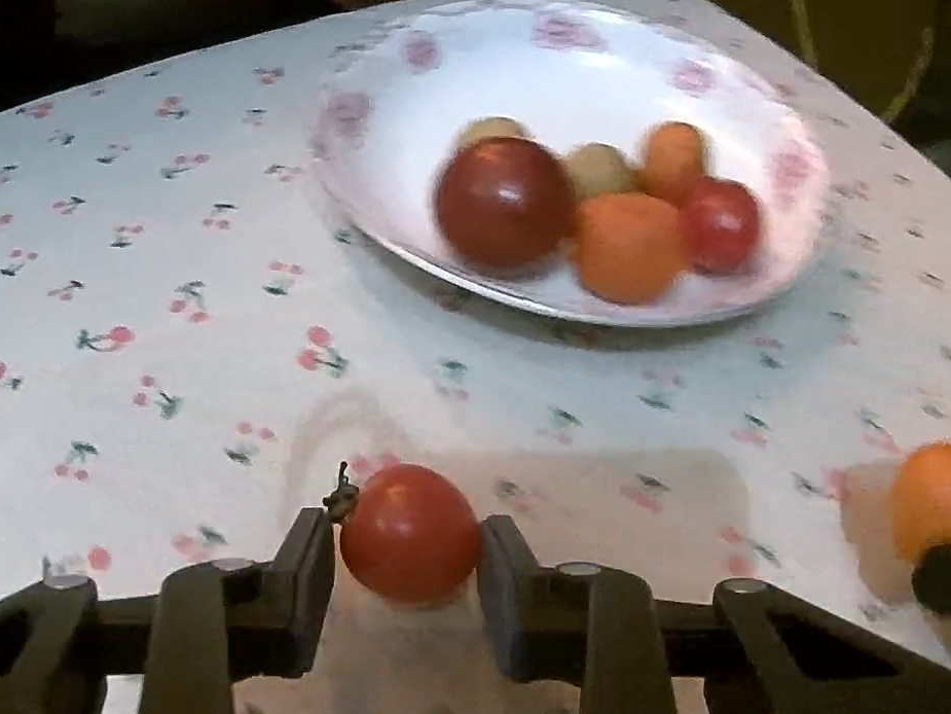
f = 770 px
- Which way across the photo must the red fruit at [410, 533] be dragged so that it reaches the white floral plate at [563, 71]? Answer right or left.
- Right
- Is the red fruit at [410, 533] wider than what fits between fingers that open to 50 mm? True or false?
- False
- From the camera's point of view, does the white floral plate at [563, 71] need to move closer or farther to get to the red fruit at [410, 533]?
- Closer
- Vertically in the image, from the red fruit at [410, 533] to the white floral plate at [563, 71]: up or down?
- Up
